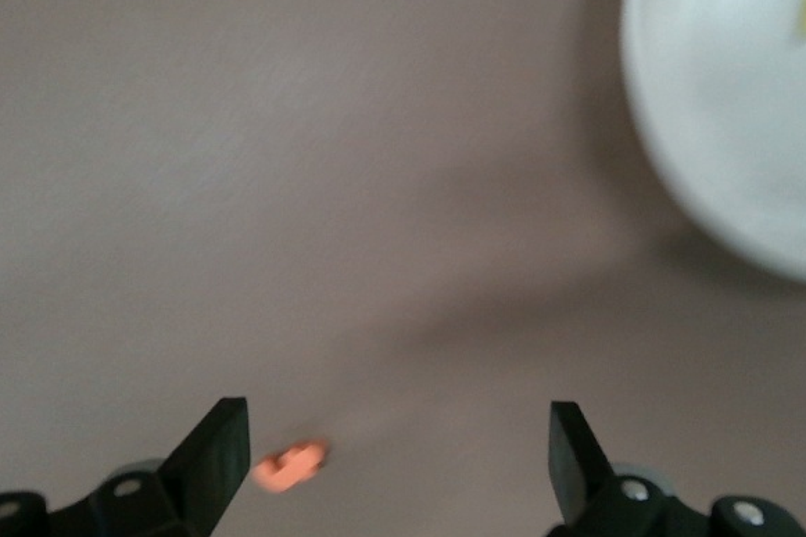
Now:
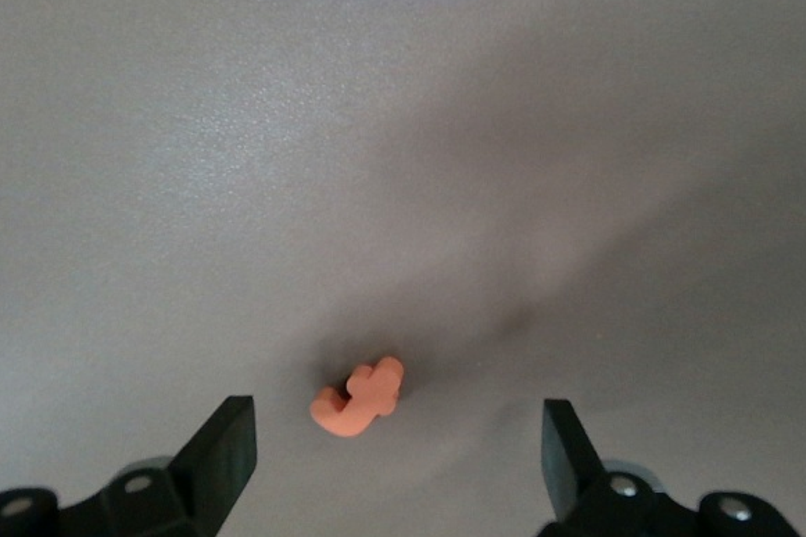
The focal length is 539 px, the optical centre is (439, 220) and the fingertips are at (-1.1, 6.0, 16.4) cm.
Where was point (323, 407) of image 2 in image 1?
[262, 471]
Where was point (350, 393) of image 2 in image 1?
[282, 463]
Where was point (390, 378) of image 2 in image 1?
[312, 457]
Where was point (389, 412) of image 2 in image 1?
[309, 477]
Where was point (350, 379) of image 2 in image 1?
[283, 455]
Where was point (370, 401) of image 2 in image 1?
[296, 469]
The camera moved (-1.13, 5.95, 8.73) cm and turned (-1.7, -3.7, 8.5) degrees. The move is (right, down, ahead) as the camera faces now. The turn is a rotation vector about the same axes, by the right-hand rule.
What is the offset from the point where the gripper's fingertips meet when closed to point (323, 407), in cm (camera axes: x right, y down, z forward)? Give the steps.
Same point in image 1: (262, 471)
Lens distortion: small
With the camera's turn undone = (262, 471) rotated by (1.7, 3.7, -8.5) degrees = (338, 468)
Shift in y = 468 - 407 = 61 px
Pixels from centre = 468 - 220 = 248 px
Depth = (focal length * move down - pixels from centre * move ahead) / shift = (539 * 5.95 - 248 * 8.73) / 61 = (3207.05 - 2165.04) / 61 = 1042.01 / 61 = 17.1 cm
Right of the camera = (x - centre x) * depth / focal length = (323 - 439) * 17.1 / 539 = -3.7 cm
Down from the camera = (y - centre y) * depth / focal length = (407 - 220) * 17.1 / 539 = 5.9 cm
Offset = (right, down, depth) - fingertips = (-3.7, 5.9, 17.1) - (-1.1, 6.0, 16.4) = (-2.6, -0.1, 0.7) cm
Between the fingers? maybe
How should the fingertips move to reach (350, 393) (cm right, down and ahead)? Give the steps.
Same point in image 1: (282, 463)
Lens distortion: small
With the camera's turn undone = (282, 463) rotated by (1.7, 3.7, -8.5) degrees = (356, 458)
Shift in y = 458 - 393 = 65 px
Pixels from centre = 458 - 220 = 238 px
Depth = (focal length * move down - pixels from centre * move ahead) / shift = (539 * 5.95 - 238 * 8.73) / 65 = (3207.05 - 2077.74) / 65 = 1129.31 / 65 = 17.4 cm
Right of the camera = (x - centre x) * depth / focal length = (350 - 439) * 17.4 / 539 = -2.9 cm
Down from the camera = (y - centre y) * depth / focal length = (393 - 220) * 17.4 / 539 = 5.6 cm
Offset = (right, down, depth) - fingertips = (-2.9, 5.6, 17.4) - (-1.1, 6.0, 16.4) = (-1.8, -0.4, 1.0) cm
Between the fingers? maybe
